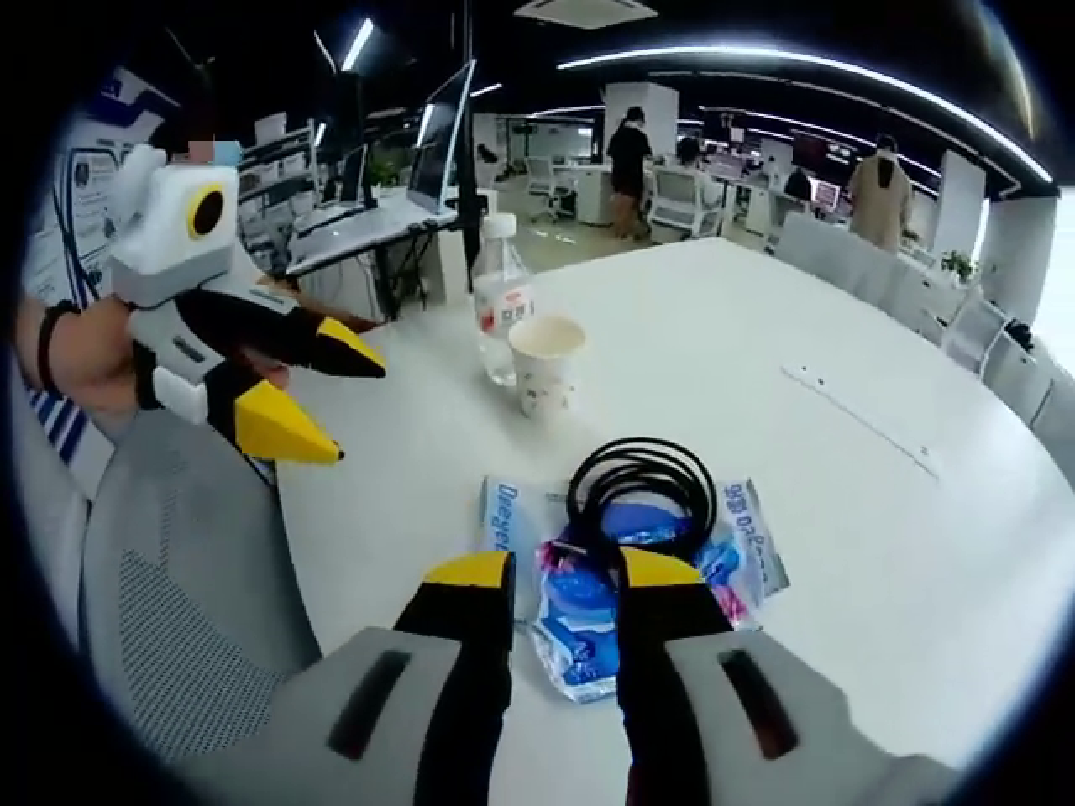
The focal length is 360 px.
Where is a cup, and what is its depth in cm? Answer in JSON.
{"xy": [546, 343], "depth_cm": 32.2}
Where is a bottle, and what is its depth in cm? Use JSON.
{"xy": [501, 276], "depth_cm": 30.6}
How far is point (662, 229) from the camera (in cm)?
310.4
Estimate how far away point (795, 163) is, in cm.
208.5
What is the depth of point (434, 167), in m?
0.46
